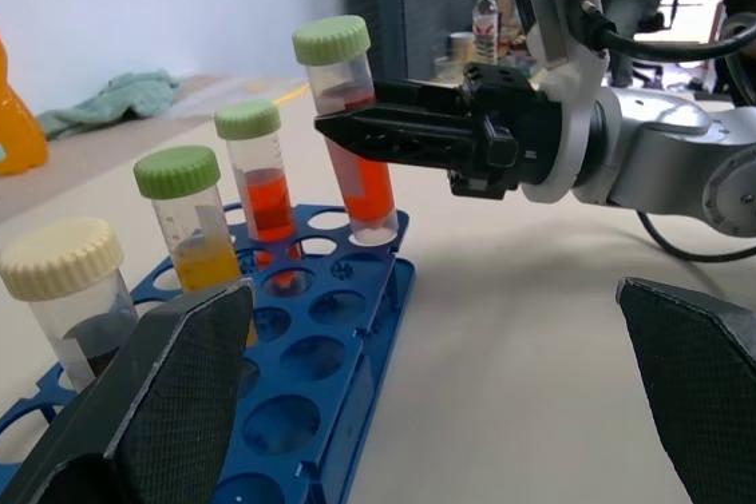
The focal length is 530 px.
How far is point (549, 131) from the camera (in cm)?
26.4
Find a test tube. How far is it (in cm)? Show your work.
Location: (60, 268)
Edge pixels: (39, 321), (118, 267)
Apparent size = sqrt((118 - 39)**2 + (321 - 267)**2) = 96 px
Physical size ~ 3.1 cm
Distance = focal length * physical size / apparent size = 530 * 3.1 / 96 = 17.1 cm
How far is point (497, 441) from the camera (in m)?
0.23
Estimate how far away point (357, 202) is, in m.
0.29
